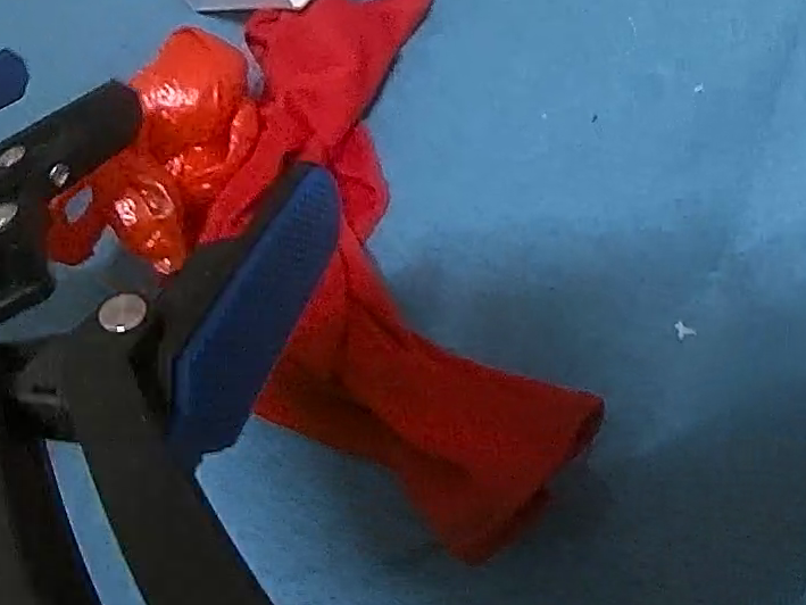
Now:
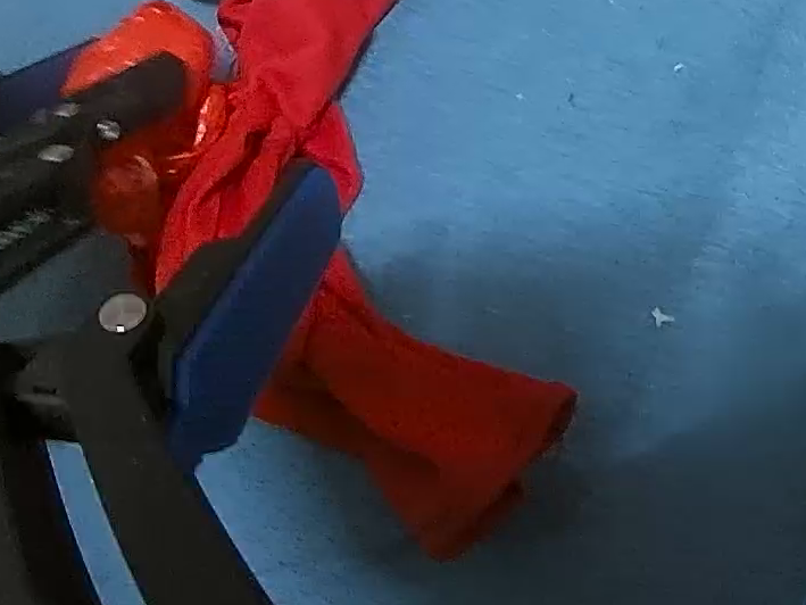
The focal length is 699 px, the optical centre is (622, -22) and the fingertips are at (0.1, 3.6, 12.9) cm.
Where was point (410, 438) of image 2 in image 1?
[444, 446]
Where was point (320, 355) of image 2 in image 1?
[350, 366]
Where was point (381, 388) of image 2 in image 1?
[413, 398]
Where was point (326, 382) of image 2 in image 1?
[357, 393]
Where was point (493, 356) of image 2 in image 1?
[520, 367]
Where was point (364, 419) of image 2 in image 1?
[394, 428]
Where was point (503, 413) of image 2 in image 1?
[531, 422]
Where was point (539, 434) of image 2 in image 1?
[567, 442]
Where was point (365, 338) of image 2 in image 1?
[393, 349]
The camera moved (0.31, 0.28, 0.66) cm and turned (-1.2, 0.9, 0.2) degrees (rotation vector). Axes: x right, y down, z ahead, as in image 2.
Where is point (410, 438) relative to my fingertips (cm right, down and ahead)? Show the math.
Same point in image 1: (444, 446)
Lens distortion: too large to triangulate
Depth ~ 11.3 cm
Right of the camera ~ -4.3 cm
Down from the camera ~ 9.2 cm
From the fingertips = (right, down, depth) - fingertips = (-4.3, 9.2, 11.3) - (0.1, 3.6, 12.9) = (-4.4, 5.6, -1.6) cm
Would the fingertips close on that exact spot? no
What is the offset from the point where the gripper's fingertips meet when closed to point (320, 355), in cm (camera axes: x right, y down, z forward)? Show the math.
Same point in image 1: (350, 366)
Lens distortion: too large to triangulate
Depth ~ 14.0 cm
Right of the camera ~ -7.3 cm
Down from the camera ~ 9.2 cm
From the fingertips = (right, down, depth) - fingertips = (-7.3, 9.2, 14.0) - (0.1, 3.6, 12.9) = (-7.4, 5.6, 1.1) cm
Would the fingertips close on that exact spot? no
